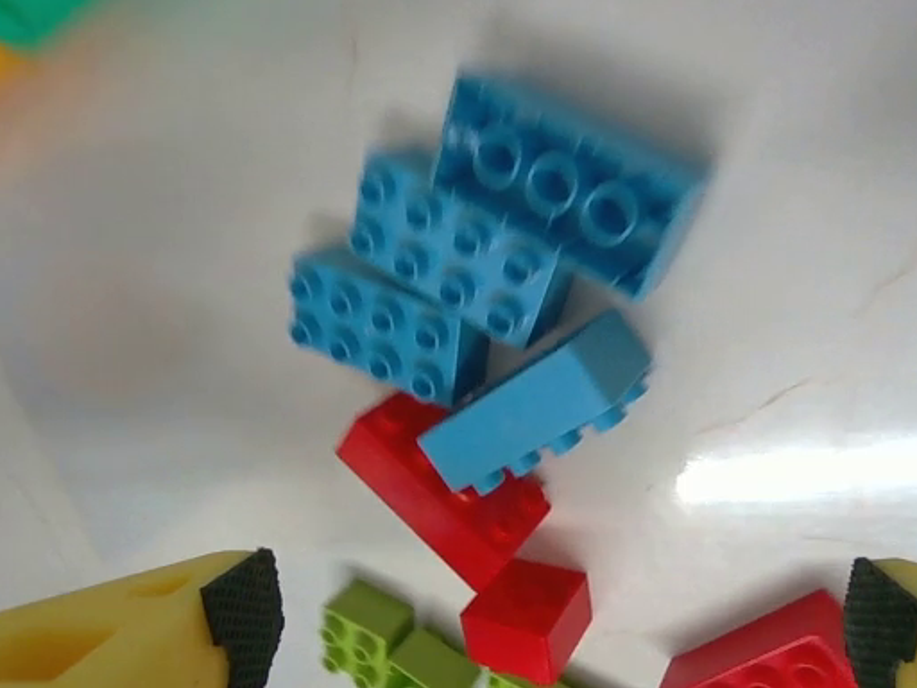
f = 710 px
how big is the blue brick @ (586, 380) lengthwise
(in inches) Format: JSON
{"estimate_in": 2.7}

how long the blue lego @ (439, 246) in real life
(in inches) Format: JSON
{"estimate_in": 2.6}

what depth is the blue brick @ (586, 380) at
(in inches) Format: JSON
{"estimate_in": 6.8}

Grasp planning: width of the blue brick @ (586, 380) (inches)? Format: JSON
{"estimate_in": 1.0}

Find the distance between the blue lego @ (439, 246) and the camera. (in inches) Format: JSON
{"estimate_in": 7.6}

